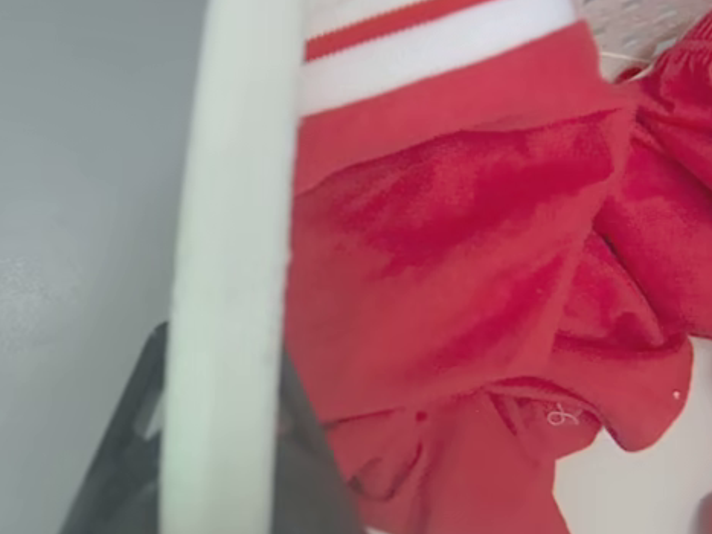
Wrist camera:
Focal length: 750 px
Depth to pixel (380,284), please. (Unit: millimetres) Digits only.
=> 208
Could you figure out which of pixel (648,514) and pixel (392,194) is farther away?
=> pixel (648,514)
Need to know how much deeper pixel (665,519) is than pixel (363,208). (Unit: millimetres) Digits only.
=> 108
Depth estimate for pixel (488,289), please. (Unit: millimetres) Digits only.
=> 207
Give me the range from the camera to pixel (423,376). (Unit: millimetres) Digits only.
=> 204
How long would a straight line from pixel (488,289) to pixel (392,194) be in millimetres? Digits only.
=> 36
